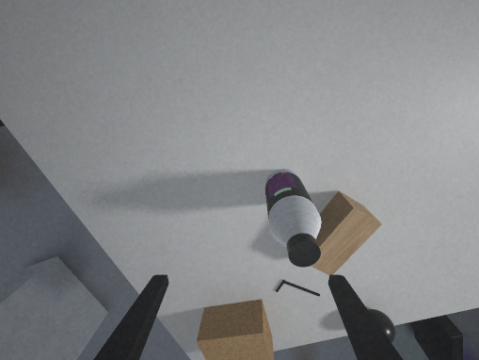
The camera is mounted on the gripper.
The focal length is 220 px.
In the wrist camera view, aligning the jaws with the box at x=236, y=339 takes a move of 2.2 cm left and 33.0 cm down.
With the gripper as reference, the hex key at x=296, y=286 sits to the right.
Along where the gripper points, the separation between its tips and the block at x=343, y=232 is 19.2 cm.
